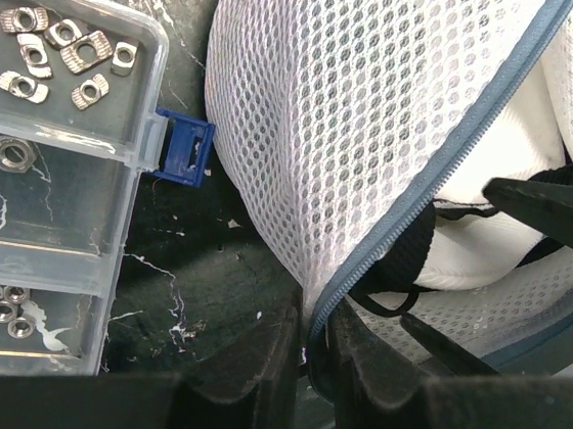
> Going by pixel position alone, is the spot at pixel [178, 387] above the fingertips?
No.
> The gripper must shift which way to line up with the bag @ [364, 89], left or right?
Easy: right.
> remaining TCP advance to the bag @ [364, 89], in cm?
Still 2.3cm.
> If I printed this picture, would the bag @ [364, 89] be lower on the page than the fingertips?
No.
